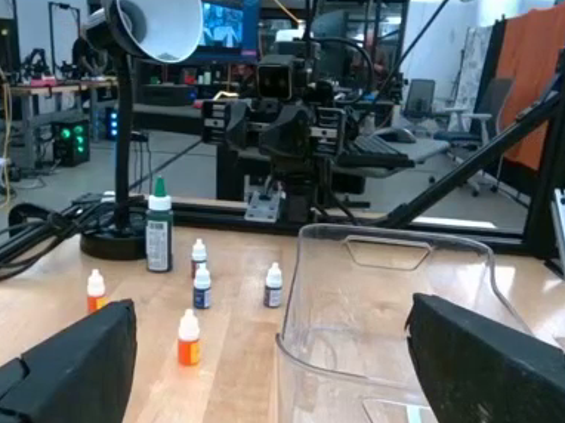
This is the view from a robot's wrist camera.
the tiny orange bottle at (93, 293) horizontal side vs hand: left
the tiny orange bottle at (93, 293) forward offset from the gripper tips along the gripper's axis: 13 in
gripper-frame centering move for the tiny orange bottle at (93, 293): left by 6 in / down by 7 in
